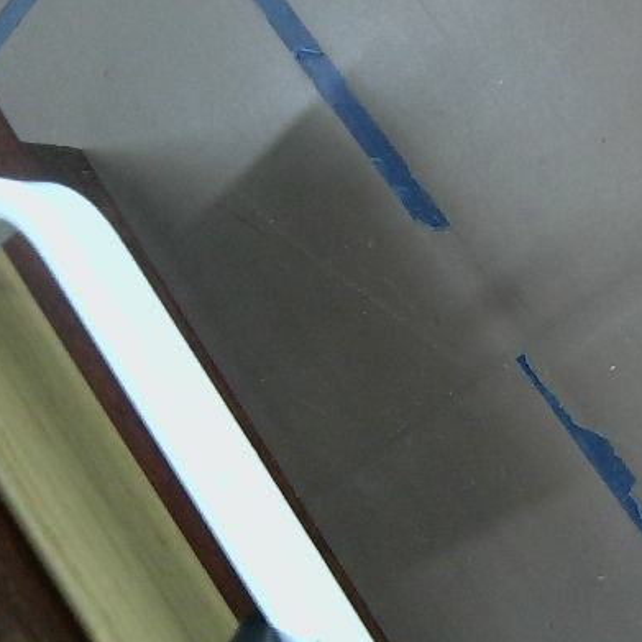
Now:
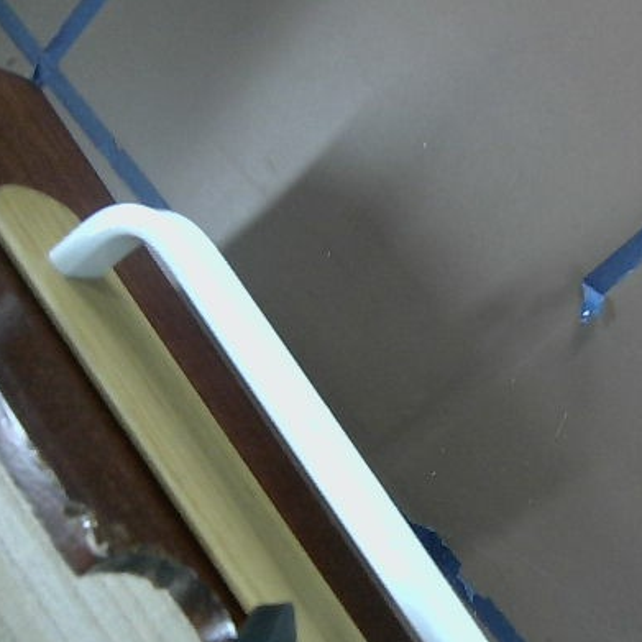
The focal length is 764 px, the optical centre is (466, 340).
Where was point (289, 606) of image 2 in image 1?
on the gripper
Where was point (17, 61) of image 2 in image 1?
out of view
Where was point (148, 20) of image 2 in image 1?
out of view
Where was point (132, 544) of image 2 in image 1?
moved
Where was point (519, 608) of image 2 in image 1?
out of view
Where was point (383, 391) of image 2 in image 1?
[556, 262]
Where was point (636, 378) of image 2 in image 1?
out of view
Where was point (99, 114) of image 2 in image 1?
out of view
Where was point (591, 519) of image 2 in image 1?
out of view
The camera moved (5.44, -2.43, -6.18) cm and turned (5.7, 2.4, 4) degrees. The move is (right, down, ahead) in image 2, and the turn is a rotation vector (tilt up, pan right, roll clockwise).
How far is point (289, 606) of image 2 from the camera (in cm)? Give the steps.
Match in image 1: it moves with the camera, so can't triangulate
Estimated depth ≈ 14.3 cm
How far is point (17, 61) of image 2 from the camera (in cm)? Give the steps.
Match in image 1: out of view, so can't triangulate
Estimated depth ≈ 35.7 cm
